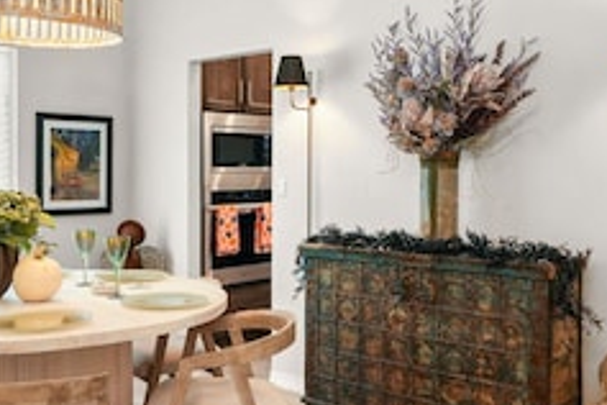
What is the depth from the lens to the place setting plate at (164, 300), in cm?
264.6
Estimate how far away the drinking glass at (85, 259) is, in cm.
283.0
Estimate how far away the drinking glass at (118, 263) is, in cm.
284.7
